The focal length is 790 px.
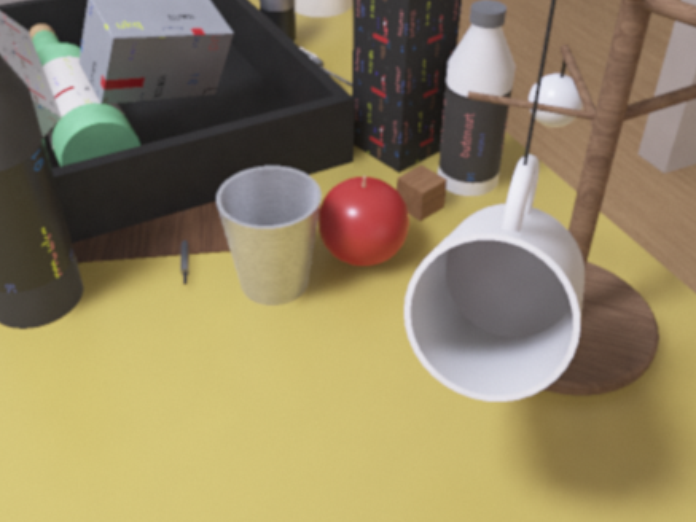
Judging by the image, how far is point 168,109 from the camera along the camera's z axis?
88.1 cm

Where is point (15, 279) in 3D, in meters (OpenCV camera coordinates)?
(-0.252, 0.014, 0.591)

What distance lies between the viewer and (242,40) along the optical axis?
3.153 feet

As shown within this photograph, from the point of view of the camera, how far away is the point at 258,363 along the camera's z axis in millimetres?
602

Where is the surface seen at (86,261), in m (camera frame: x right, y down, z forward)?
(-0.230, 0.001, 0.686)

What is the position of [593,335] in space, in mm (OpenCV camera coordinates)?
(186, 56, 609)

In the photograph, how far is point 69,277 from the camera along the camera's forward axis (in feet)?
2.058

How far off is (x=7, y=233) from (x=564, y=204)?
49.3 centimetres

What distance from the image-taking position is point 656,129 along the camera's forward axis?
1934mm

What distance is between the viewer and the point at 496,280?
503 millimetres

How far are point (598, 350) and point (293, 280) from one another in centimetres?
23.8

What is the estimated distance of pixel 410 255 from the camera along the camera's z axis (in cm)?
69.8

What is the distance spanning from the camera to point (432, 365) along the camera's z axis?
0.423m

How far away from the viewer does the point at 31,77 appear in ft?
2.431

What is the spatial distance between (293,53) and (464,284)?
419 millimetres
